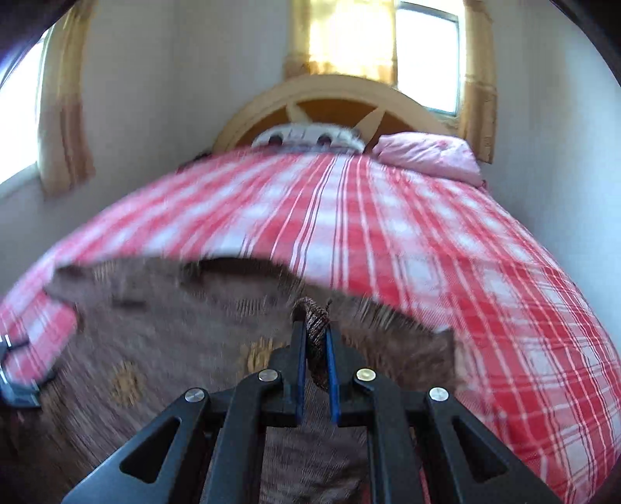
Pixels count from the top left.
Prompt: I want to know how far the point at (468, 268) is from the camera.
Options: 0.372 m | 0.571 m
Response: 0.372 m

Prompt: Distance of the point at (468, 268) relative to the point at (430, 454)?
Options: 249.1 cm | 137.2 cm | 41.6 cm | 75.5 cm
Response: 41.6 cm

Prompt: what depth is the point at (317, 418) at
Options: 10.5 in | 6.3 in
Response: 6.3 in

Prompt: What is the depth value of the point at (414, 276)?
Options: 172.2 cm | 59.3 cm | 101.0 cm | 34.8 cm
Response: 34.8 cm

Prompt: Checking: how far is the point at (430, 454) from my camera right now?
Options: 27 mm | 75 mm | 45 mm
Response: 45 mm

